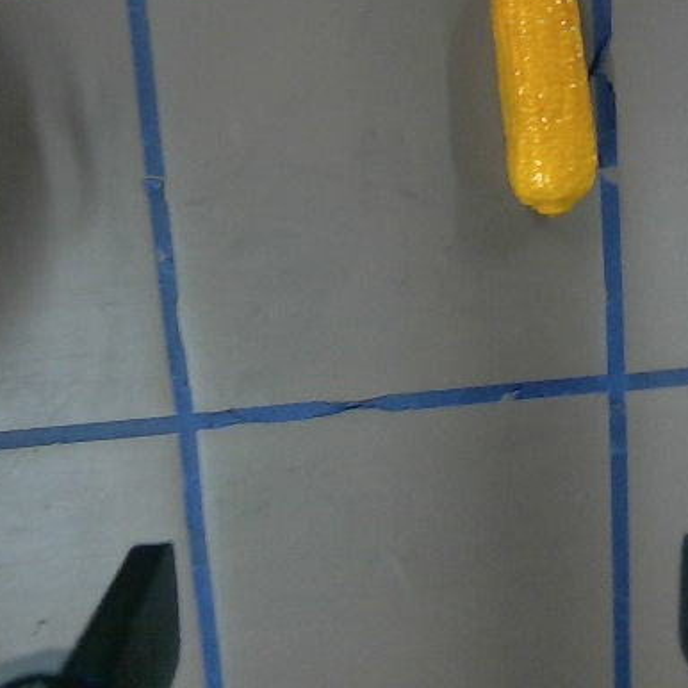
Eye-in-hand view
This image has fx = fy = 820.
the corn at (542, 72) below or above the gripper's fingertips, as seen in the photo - above
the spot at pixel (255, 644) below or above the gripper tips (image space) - below
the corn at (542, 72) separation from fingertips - 280 millimeters
